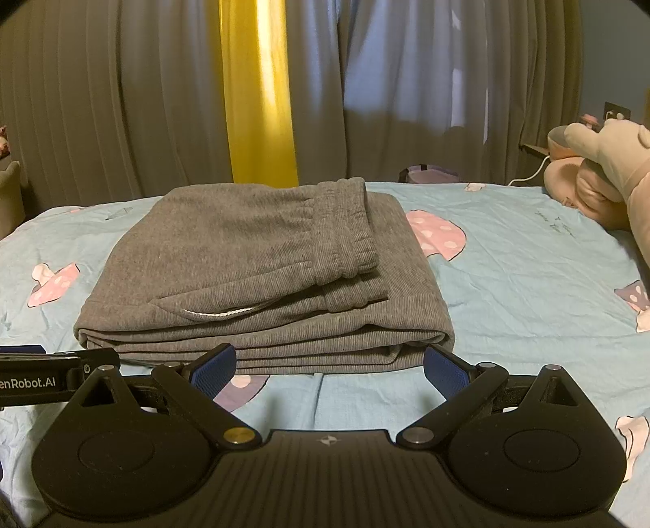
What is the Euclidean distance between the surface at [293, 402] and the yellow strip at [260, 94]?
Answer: I get 107.5 cm.
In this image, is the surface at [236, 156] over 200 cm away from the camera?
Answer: No.
